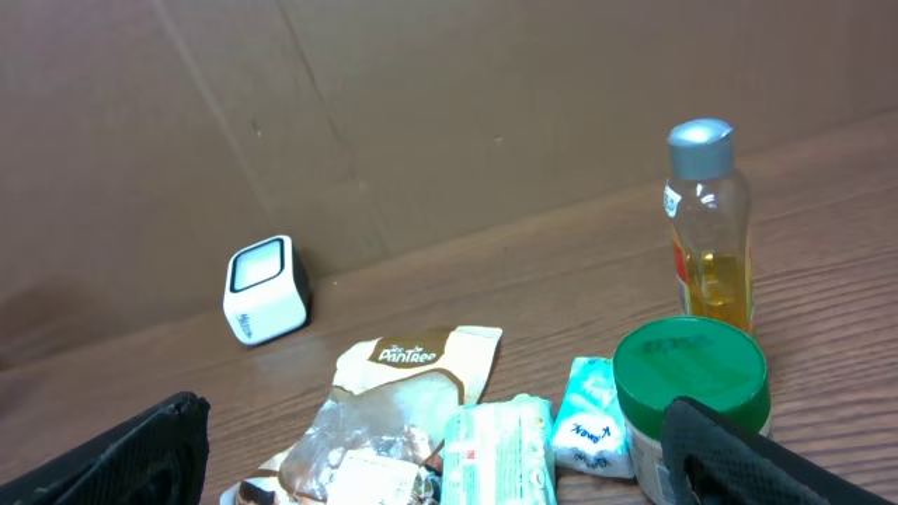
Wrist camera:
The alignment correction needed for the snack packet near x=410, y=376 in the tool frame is 0.030m left and 0.177m down.
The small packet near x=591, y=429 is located 0.201m from the end effector's fingertips.
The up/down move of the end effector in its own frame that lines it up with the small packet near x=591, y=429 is 0.133m down.
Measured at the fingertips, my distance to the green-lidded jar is 0.166m.
